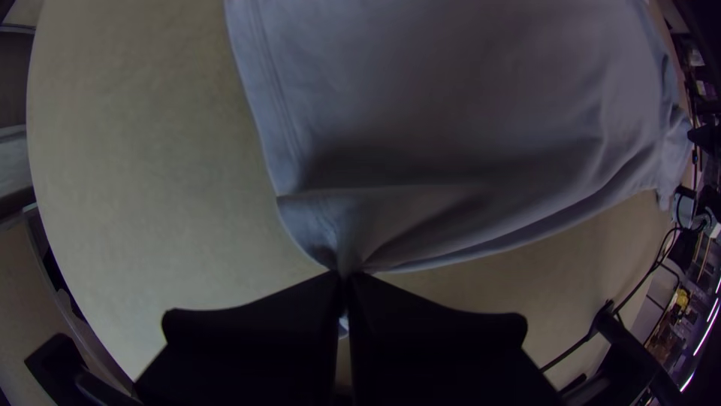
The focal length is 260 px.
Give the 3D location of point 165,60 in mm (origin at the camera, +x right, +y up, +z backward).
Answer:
(-107, 88, -110)

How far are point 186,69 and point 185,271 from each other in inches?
4.95

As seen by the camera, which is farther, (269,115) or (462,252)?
(462,252)

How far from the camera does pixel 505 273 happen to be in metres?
0.152

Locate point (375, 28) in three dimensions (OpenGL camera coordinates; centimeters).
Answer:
(1.6, 9.1, -11.1)

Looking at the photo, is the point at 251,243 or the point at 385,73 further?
the point at 251,243

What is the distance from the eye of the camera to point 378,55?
4.54 inches

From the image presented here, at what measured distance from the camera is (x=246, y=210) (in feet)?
0.445

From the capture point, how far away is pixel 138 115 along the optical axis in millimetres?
118

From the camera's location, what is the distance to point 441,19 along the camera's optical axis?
0.108 m

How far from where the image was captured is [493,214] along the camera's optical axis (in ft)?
0.450

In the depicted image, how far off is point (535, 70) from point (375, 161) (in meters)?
0.123

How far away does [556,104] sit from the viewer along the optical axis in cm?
11.8

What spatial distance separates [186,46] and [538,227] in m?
0.252

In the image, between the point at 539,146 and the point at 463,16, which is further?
the point at 539,146

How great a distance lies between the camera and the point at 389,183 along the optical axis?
13.3 centimetres

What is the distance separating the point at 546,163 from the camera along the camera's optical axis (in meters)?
0.130

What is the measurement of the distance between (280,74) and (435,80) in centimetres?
8.0

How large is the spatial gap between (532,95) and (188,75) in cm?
20.6

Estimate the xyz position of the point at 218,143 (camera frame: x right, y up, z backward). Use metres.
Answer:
(-0.067, 0.033, -0.126)
